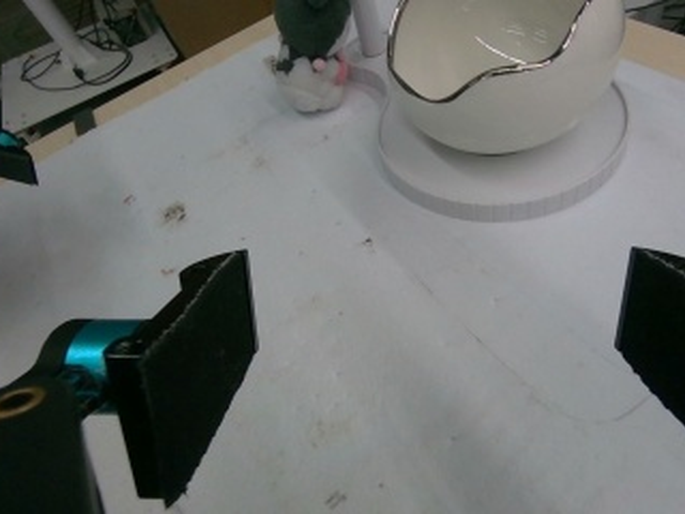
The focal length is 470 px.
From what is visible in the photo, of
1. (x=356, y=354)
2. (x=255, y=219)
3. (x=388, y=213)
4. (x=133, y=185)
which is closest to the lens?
(x=356, y=354)

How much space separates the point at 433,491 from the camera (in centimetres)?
19.7

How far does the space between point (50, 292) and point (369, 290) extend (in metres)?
0.23

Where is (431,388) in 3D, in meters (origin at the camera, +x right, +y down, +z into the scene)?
(0.043, 0.064, 0.223)

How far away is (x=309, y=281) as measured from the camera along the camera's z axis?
0.28 meters

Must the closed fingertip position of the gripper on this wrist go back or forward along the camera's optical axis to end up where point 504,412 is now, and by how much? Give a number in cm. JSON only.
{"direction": "forward", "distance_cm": 9.7}

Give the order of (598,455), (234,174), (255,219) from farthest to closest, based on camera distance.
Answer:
(234,174) → (255,219) → (598,455)

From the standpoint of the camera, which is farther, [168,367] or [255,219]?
[255,219]

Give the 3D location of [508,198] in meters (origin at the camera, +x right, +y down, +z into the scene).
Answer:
(0.097, -0.034, 0.263)

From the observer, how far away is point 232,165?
0.37 metres

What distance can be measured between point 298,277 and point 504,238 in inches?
4.90

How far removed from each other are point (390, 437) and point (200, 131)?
1.029 ft

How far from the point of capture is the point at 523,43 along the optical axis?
29.3cm

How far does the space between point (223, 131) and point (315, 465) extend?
29.2 centimetres

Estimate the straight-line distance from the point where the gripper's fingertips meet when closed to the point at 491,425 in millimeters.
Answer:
128

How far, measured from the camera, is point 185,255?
326 millimetres

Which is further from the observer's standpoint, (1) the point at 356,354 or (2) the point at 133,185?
(2) the point at 133,185

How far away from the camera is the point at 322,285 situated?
27.8 centimetres

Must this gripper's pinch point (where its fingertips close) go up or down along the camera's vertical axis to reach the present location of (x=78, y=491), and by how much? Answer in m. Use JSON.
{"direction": "down", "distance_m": 0.016}

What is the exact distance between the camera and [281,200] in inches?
13.13

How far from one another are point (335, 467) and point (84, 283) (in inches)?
8.93

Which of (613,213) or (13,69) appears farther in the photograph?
(13,69)

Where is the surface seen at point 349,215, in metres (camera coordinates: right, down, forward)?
(0.006, -0.027, 0.307)

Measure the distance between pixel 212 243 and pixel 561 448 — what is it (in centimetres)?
24.4

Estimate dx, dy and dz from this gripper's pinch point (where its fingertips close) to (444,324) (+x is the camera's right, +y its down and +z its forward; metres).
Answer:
(0.034, 0.029, 0.130)

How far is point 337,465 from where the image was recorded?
0.21 m

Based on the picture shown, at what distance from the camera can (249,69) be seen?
46.1 cm
